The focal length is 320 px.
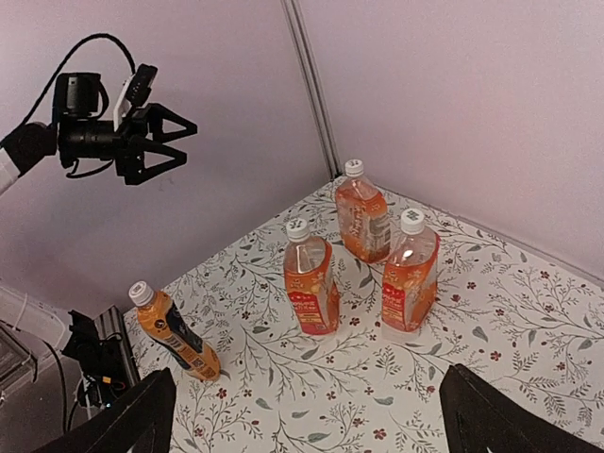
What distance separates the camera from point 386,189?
0.813 meters

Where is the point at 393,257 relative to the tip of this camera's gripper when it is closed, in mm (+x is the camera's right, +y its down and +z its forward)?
(115, -10, 313)

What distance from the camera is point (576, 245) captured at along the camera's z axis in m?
0.434

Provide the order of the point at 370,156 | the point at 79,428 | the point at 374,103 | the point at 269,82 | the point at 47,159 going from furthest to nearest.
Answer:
the point at 370,156, the point at 269,82, the point at 374,103, the point at 47,159, the point at 79,428

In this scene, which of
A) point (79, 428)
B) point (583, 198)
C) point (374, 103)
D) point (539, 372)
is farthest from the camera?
point (374, 103)

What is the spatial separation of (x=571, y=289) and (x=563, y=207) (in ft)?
0.470

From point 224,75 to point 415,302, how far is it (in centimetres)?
62.5

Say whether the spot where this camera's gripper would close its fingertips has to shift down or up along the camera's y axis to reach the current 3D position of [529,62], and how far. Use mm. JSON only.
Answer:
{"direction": "up", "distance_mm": 298}

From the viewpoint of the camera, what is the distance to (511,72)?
1.299 ft

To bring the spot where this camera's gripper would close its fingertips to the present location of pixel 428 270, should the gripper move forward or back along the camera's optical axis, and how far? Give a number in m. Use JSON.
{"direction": "forward", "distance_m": 0.305}

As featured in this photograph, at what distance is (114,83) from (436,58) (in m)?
0.633

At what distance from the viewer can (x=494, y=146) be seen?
499mm

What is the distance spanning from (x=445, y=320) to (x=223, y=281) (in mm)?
459

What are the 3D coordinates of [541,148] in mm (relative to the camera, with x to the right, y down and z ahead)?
(391, -125, 419)

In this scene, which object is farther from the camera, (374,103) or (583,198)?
(374,103)

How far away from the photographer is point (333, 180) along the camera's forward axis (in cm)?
90.6

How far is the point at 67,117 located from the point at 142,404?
1.480 ft

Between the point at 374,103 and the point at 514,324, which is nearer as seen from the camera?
the point at 514,324

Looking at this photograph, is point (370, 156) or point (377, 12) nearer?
point (377, 12)

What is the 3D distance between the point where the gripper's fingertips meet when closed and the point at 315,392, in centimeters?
38.9

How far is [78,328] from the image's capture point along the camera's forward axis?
1.467 ft

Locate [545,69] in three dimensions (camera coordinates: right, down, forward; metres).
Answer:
(0.359, -0.231, 0.345)

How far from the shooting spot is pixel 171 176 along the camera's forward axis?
696 mm

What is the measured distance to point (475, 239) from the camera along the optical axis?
0.580 m

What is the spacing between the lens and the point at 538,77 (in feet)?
1.187

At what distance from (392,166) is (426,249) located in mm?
406

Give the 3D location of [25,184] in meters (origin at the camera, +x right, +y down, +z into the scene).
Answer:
(-0.583, -0.084, 0.494)
